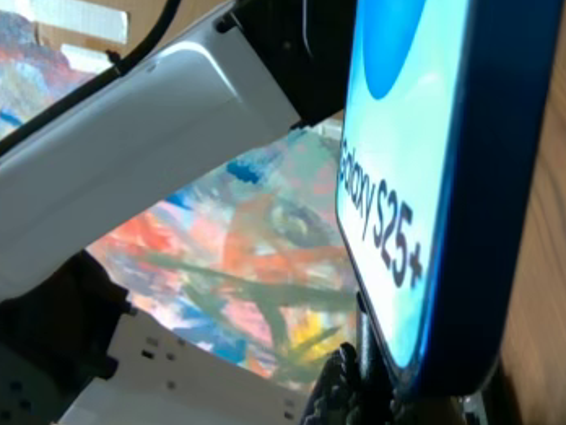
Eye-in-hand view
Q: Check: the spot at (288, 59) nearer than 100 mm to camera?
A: no
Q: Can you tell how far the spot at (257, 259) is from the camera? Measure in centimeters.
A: about 110.5 cm
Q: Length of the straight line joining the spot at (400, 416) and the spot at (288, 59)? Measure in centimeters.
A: about 17.5 cm
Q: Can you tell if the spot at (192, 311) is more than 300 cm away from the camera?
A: no
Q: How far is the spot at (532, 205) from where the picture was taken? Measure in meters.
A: about 0.493 m
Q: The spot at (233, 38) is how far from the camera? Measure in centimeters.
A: about 21.6 cm
